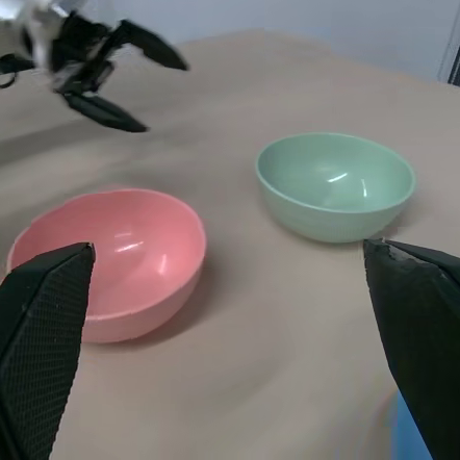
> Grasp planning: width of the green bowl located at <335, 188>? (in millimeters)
about 118 mm
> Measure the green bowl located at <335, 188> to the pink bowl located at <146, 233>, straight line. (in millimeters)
about 190 mm
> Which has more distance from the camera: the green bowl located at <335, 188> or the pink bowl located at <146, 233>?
the green bowl
